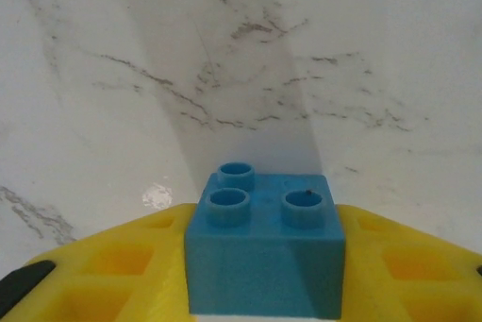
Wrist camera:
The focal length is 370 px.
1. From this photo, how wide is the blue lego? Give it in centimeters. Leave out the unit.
3.2
